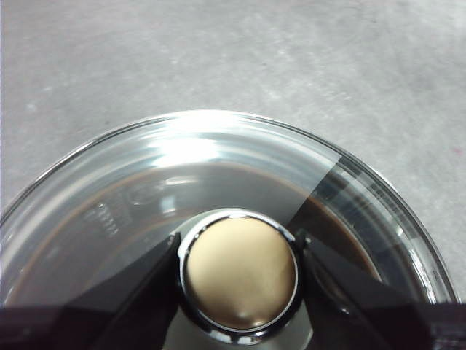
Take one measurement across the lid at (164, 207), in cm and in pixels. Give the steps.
Actual size ≈ 21.2 cm
Edge pixels: (8, 209), (406, 205)
Size in the image = √((406 − 8)² + (209 − 205)²) = 398 px
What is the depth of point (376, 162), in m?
0.398
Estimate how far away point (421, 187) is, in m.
0.386
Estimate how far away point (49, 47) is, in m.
0.440
